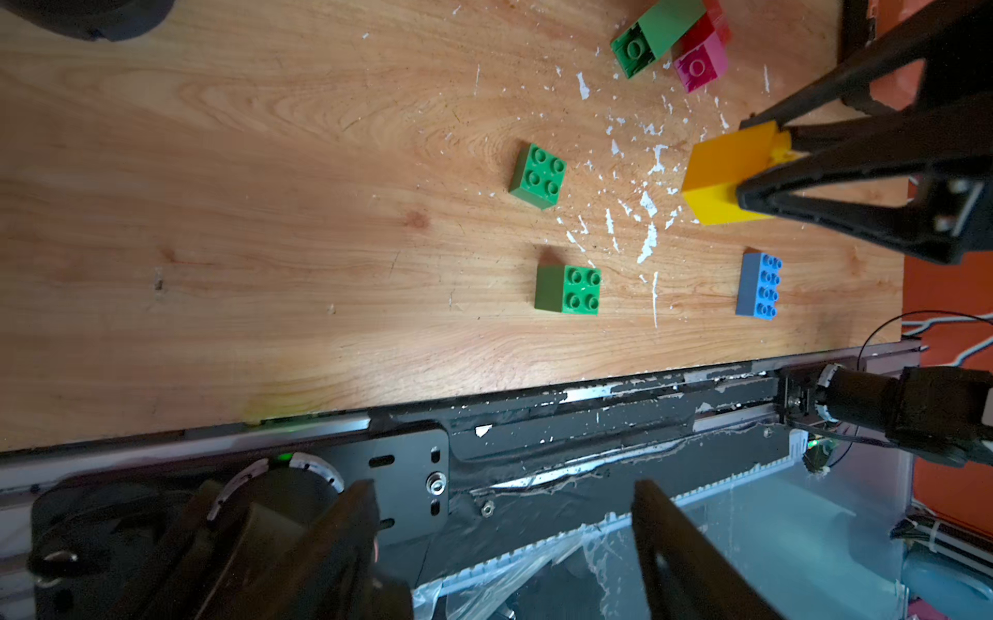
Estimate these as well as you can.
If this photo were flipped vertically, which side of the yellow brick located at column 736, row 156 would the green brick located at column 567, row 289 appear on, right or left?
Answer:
Left.
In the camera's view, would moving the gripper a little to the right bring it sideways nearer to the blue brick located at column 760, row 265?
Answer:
Yes.
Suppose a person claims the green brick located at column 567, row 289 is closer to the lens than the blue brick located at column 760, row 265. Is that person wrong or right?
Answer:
Right.
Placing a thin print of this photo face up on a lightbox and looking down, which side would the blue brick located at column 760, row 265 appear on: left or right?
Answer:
Right.
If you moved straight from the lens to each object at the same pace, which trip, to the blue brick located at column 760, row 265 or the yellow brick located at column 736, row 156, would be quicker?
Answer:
The yellow brick.
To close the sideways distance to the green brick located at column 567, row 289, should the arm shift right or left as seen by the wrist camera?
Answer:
Right.
